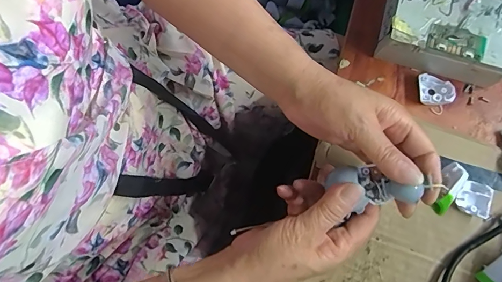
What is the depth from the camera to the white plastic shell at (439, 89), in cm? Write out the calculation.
Edges: (418, 89), (455, 89)
Physical size across the line of sight ≈ 3.8 cm
Size in the image = 455 - 418 = 37 px
Focal length ≈ 380 px
Depth = focal length * physical size / size in the image = 380 * 3.8 / 37 = 39.0 cm
